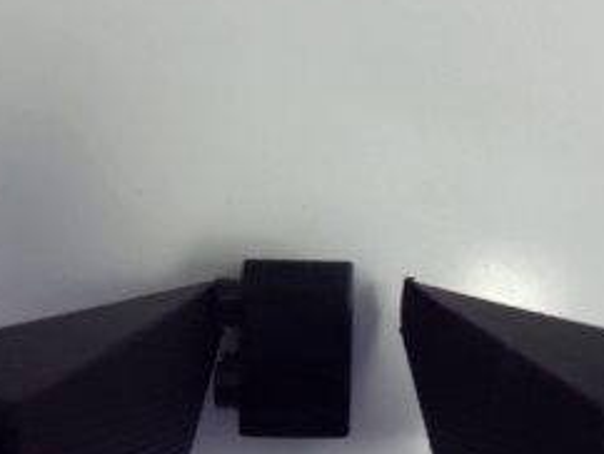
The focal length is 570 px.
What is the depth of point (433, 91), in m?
0.138
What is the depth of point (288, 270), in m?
0.109
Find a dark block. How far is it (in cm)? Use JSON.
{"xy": [293, 352], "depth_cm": 10.7}
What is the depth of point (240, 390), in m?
0.107
